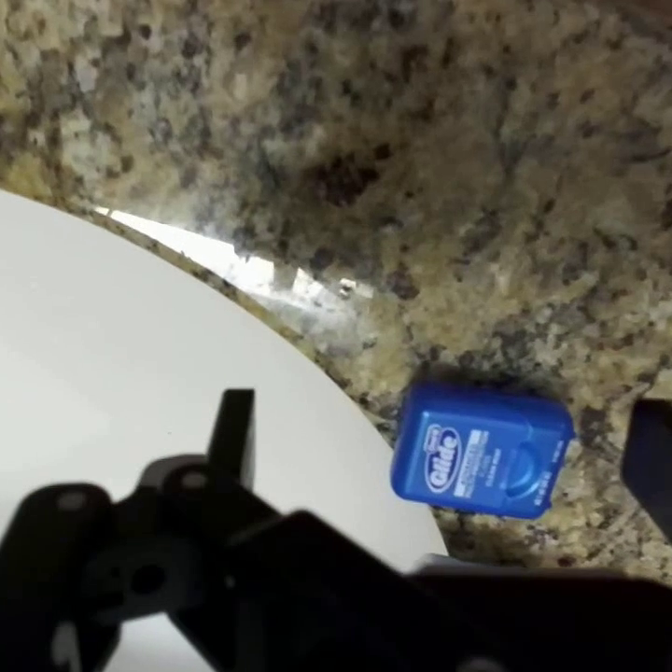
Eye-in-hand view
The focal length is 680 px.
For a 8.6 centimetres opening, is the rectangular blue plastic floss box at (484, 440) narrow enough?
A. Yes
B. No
A
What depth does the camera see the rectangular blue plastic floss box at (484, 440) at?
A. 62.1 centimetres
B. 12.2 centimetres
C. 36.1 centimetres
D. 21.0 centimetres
D
